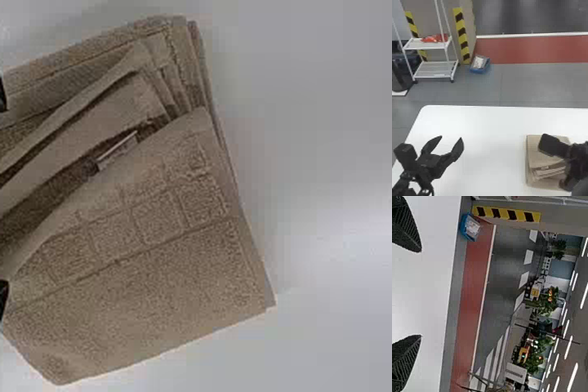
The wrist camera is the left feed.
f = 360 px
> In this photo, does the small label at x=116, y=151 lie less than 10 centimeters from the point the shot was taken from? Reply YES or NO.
NO.
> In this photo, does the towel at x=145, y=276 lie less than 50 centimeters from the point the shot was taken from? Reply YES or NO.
YES.
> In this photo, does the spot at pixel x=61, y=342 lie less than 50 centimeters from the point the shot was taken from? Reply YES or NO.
YES.
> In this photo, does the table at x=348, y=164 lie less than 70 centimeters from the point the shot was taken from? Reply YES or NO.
YES.
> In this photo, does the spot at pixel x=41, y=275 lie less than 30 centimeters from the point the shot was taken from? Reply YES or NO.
YES.
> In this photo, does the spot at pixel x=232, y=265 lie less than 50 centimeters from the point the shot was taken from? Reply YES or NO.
YES.
